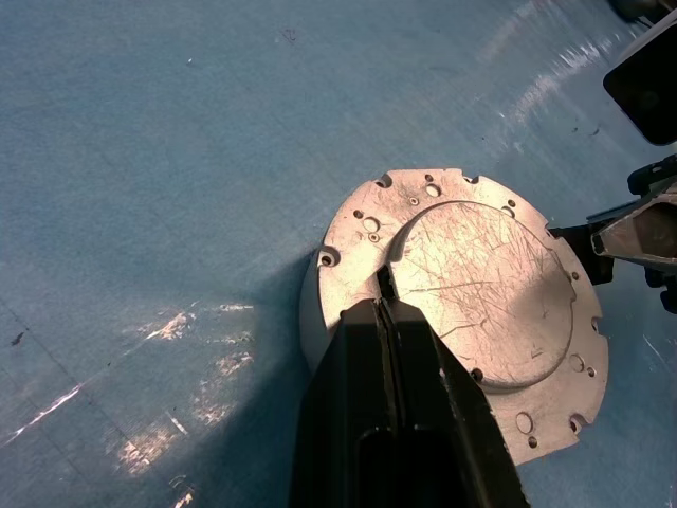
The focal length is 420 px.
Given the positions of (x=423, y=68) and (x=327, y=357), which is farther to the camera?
(x=423, y=68)

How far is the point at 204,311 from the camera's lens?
0.406ft

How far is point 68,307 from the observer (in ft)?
0.356

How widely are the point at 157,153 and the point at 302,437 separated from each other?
0.113m

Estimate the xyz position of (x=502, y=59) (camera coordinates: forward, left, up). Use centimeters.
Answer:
(30.9, -12.3, 14.8)

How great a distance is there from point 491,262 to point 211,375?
86 mm

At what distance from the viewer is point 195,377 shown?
114mm

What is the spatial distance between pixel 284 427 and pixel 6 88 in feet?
0.442

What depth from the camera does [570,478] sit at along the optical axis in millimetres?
156

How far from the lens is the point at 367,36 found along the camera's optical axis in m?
0.237

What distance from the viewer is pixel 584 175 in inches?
11.12

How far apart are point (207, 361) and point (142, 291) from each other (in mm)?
28

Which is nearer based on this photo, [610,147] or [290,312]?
[290,312]

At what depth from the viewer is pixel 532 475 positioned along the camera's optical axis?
15.0 centimetres

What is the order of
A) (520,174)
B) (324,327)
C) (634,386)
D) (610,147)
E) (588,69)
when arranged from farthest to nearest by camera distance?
(588,69), (610,147), (520,174), (634,386), (324,327)

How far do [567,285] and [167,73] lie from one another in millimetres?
161

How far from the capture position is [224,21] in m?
0.187

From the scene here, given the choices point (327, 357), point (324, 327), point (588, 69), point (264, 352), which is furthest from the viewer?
point (588, 69)

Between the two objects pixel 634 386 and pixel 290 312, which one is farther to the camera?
pixel 634 386

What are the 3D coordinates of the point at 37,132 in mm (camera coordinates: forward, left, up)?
(126, 93, 38)

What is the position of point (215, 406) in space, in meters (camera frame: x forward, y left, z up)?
(0.113, 0.034, -0.041)

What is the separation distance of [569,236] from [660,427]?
120mm

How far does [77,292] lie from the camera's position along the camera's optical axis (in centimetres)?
11.1
